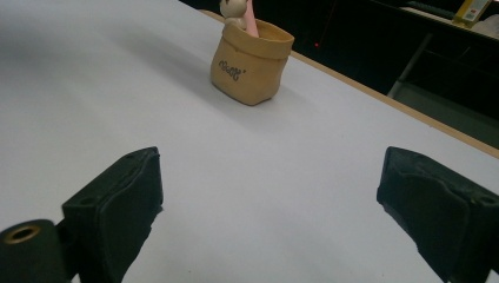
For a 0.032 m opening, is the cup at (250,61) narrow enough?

no

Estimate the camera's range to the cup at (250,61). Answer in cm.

~26.6 cm

